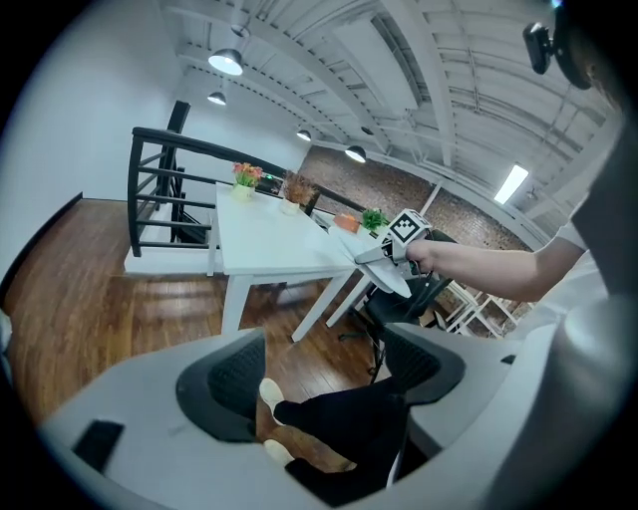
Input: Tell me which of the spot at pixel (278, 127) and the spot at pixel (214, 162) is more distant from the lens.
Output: spot at pixel (278, 127)
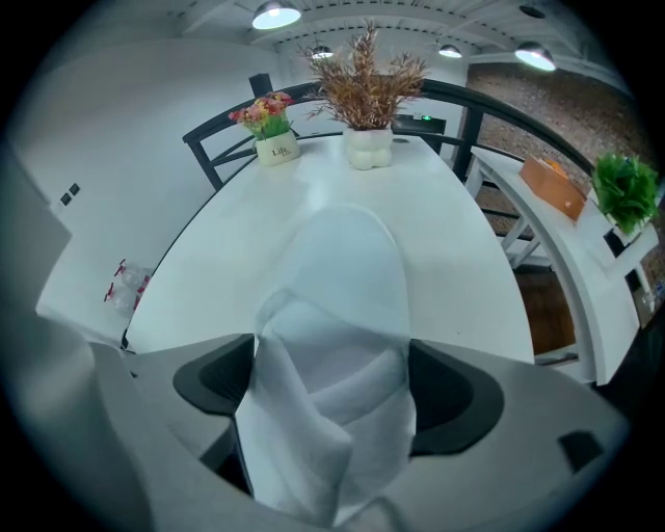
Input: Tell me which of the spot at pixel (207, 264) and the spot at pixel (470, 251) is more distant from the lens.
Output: spot at pixel (207, 264)
